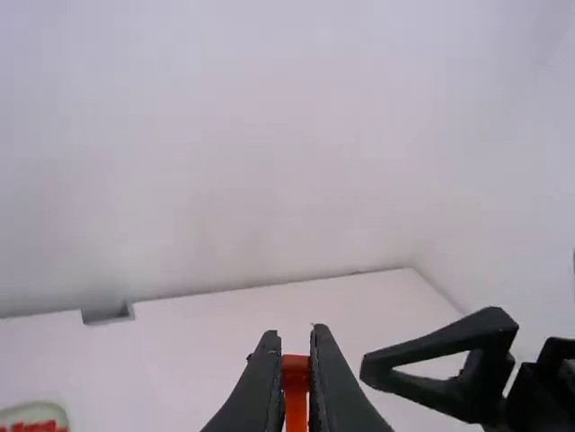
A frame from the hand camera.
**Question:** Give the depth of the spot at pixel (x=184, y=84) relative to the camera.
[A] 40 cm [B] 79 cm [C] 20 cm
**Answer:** [A]

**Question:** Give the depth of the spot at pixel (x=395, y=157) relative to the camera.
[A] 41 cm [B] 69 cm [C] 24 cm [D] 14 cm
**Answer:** [B]

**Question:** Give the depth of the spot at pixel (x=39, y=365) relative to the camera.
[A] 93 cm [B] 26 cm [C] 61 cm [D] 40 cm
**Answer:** [D]

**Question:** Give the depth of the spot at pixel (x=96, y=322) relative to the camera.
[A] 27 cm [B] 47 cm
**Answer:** [B]

